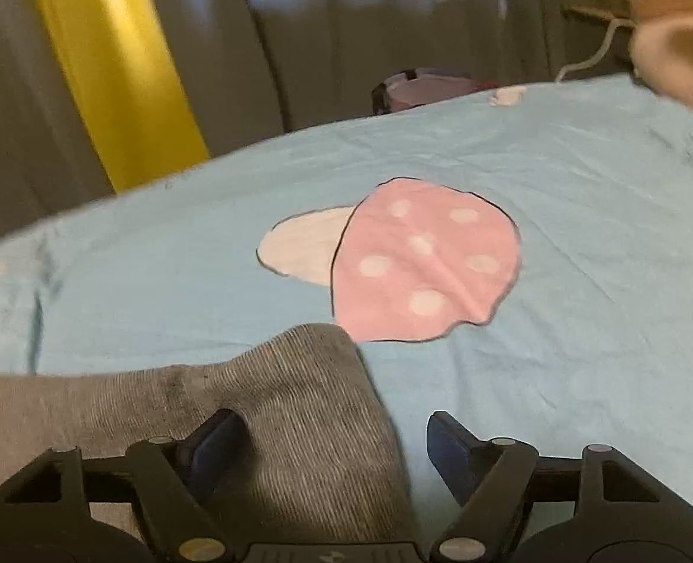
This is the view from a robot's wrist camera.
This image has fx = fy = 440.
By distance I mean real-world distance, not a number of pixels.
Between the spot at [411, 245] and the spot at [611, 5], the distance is 135.8 cm.
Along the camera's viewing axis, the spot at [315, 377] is 13.7 cm out.
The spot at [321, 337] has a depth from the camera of 15.2 cm.
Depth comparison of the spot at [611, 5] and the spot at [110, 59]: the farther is the spot at [611, 5].
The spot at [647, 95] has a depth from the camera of 36.0 cm.
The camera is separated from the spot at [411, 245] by 24.4 cm.
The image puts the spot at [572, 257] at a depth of 21.5 cm.
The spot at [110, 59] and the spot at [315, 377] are 105.5 cm apart.
